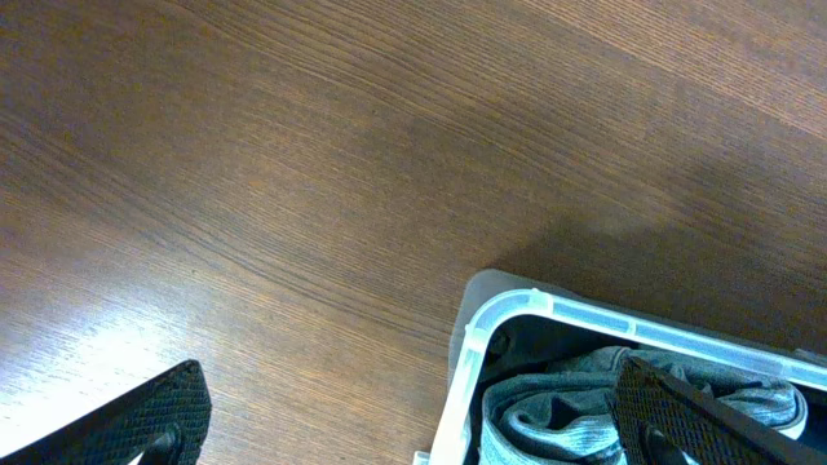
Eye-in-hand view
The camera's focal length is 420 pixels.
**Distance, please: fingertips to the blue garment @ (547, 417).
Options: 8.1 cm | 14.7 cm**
14.7 cm

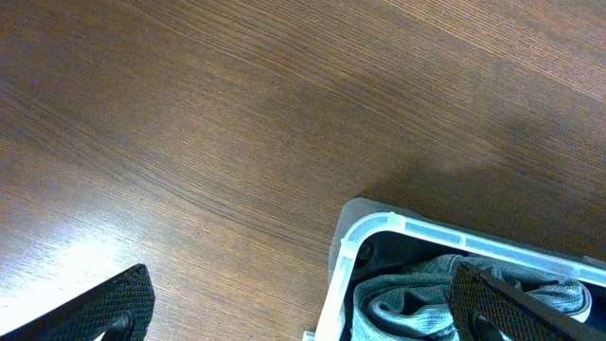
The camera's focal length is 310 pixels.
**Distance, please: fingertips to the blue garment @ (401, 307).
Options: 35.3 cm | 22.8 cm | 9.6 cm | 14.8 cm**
14.8 cm

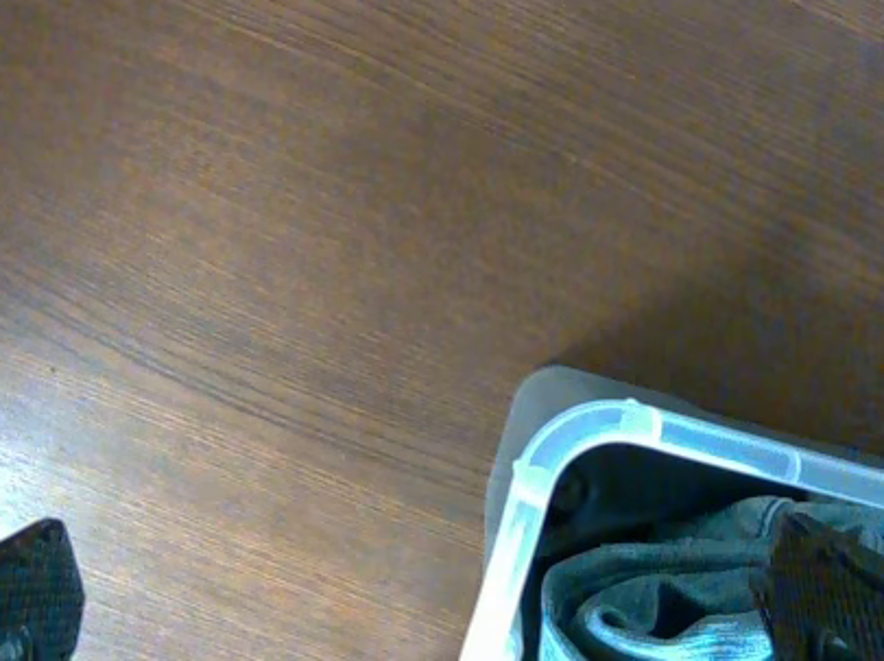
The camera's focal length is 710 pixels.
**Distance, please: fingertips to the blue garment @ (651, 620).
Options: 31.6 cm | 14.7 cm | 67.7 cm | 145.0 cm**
14.7 cm

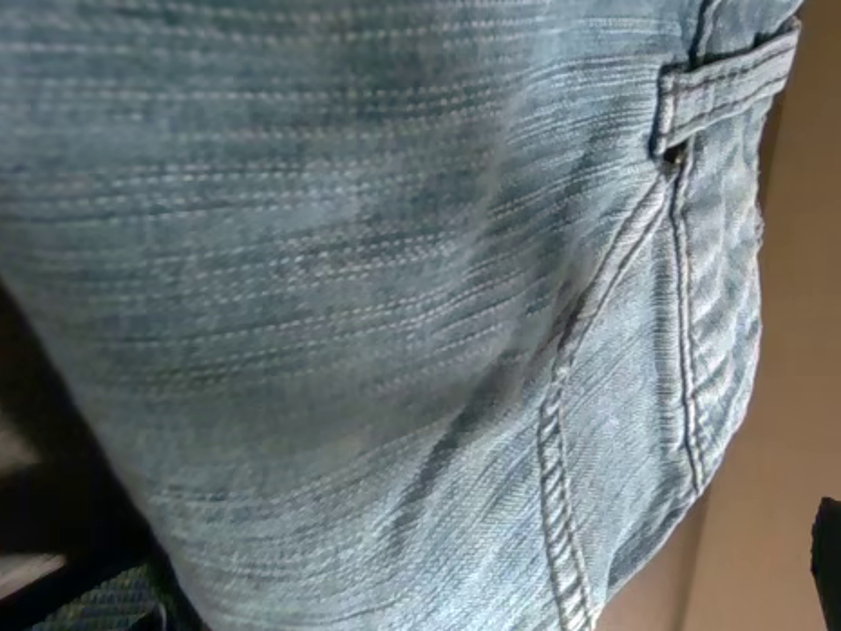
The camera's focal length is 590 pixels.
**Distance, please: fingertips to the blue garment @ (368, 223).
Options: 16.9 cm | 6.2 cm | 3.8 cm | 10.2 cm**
6.2 cm

